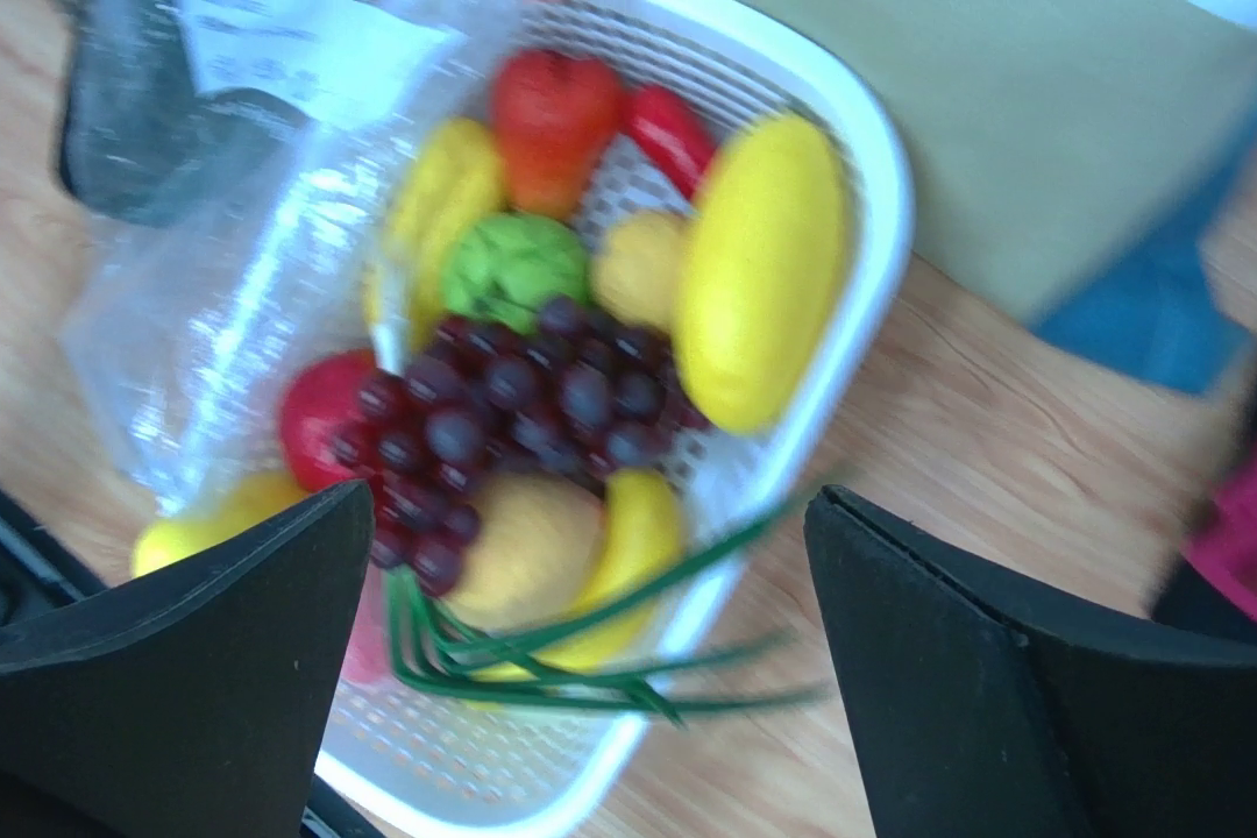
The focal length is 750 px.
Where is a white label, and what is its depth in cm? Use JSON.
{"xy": [325, 54], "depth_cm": 31.2}
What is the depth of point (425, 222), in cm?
34.7
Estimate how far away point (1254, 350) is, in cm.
30.1
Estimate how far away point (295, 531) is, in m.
0.119
